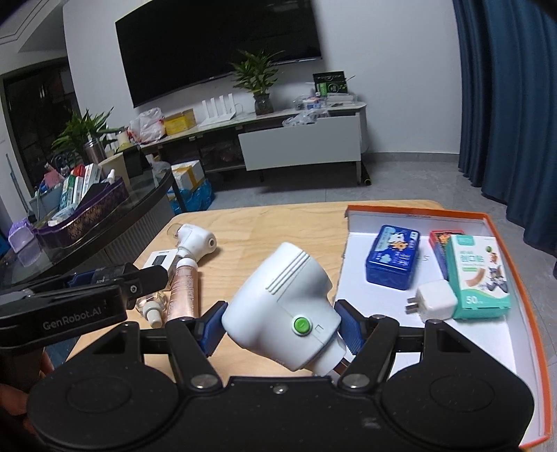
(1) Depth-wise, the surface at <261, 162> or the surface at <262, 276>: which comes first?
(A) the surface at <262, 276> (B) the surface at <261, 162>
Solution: A
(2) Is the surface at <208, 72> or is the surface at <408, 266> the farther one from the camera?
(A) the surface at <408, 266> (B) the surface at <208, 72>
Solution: B
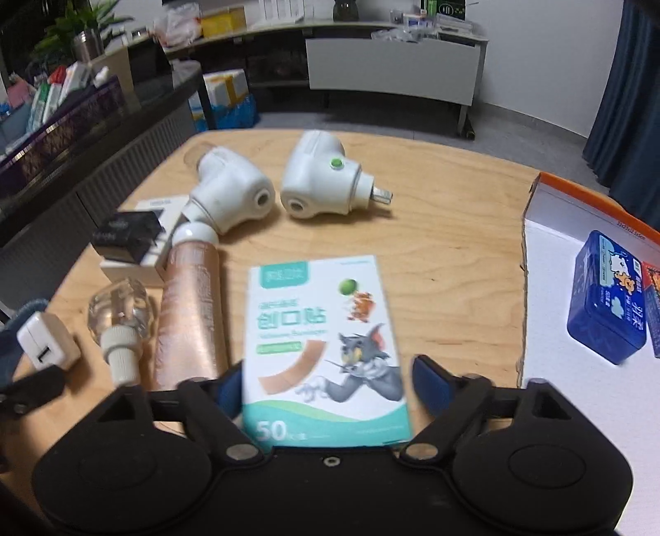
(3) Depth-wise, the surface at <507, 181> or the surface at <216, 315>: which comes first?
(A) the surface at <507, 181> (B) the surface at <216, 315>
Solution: B
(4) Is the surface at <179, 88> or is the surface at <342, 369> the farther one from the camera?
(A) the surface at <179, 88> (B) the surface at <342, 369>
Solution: A
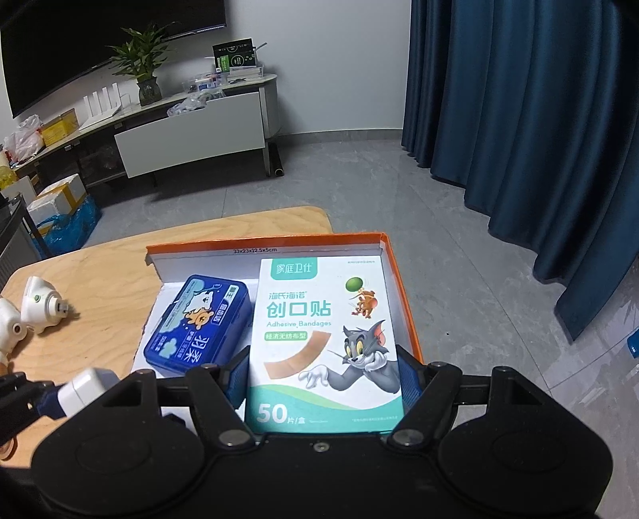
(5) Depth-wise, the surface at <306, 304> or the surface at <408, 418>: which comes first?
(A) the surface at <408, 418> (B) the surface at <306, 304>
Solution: A
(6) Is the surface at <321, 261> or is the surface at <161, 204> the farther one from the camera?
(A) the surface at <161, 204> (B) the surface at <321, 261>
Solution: A
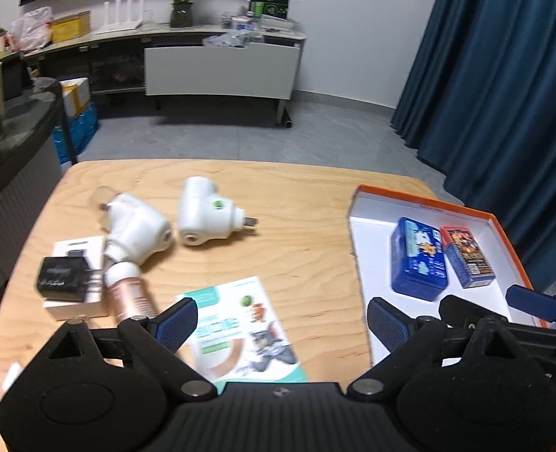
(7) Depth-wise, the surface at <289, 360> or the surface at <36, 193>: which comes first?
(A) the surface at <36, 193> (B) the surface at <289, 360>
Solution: B
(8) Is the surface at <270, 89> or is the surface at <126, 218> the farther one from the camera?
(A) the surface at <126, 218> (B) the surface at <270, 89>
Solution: B
